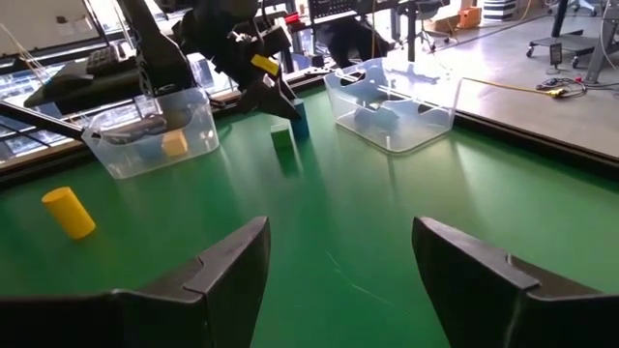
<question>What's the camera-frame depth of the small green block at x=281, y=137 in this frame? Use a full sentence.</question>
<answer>In this image, the depth of the small green block at x=281, y=137 is roughly 52.6 centimeters.</answer>
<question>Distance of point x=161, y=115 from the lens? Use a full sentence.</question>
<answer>Along the camera's viewing axis, point x=161, y=115 is 57.4 centimeters out.</answer>
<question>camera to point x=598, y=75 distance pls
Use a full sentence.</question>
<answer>The distance from the camera to point x=598, y=75 is 270.6 centimeters.</answer>
